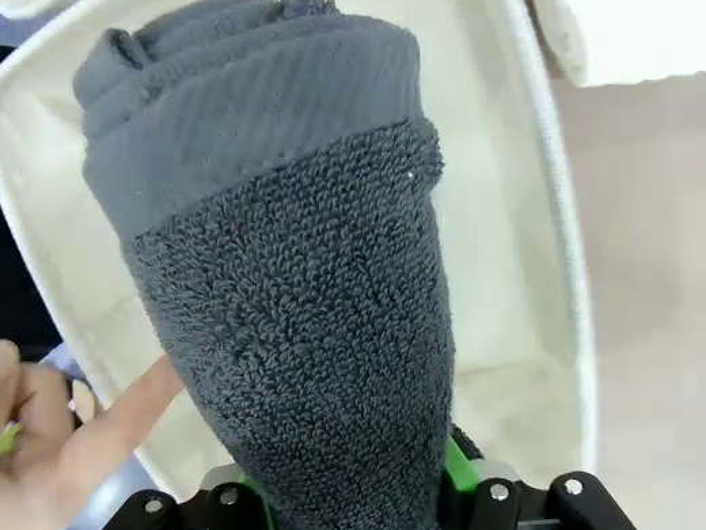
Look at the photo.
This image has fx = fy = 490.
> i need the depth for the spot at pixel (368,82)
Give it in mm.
Roughly 79 millimetres from the viewpoint.
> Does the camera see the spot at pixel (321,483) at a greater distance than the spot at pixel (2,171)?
No.
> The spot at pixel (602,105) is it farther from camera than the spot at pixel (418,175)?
Yes.
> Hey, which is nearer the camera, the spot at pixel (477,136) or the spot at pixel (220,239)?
That would be the spot at pixel (220,239).
